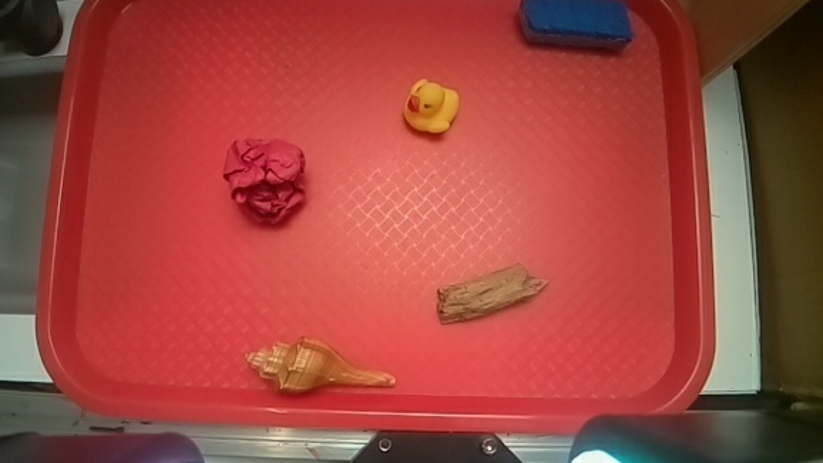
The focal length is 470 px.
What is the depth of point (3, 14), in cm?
28.6
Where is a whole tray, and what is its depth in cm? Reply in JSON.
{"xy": [86, 366], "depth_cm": 29.5}
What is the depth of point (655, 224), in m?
0.304
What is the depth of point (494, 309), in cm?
29.5
